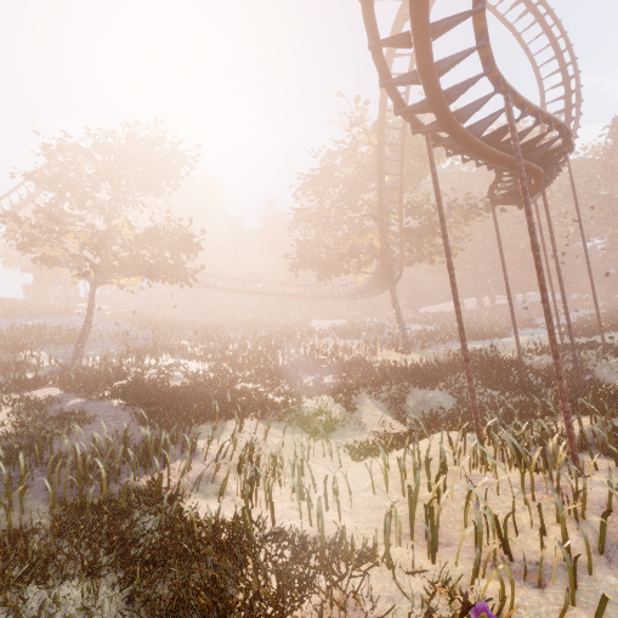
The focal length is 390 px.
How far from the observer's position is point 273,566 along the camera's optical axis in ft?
19.5

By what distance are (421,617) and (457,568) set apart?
1385 mm

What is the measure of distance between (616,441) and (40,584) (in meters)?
14.7

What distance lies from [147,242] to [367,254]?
636 inches

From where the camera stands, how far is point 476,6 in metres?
7.80

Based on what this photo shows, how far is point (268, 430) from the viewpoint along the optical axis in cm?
1522

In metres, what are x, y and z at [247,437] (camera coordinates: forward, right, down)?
(14.22, -2.33, 4.76)

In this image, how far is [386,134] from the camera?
100.0 ft

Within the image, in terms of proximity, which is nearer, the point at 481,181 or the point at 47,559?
the point at 47,559

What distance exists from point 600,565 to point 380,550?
133 inches

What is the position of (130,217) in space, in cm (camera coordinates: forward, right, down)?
(5713, -2719, -1378)

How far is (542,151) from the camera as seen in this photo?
1272 cm

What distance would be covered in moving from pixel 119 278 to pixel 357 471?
76.4 ft

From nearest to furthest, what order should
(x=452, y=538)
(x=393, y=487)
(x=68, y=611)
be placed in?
(x=68, y=611)
(x=452, y=538)
(x=393, y=487)

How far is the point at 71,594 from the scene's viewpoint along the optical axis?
555 centimetres

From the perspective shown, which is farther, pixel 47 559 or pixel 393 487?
pixel 393 487

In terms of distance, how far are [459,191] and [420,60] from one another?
67.2 m

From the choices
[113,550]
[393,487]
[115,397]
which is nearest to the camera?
[113,550]

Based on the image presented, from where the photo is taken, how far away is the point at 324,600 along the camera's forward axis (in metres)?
5.45

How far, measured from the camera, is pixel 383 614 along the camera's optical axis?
5.08 meters

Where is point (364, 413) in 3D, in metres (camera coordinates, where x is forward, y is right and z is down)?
(17.67, 2.45, 4.70)

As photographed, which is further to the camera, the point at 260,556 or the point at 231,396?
the point at 231,396

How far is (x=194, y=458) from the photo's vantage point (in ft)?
38.6
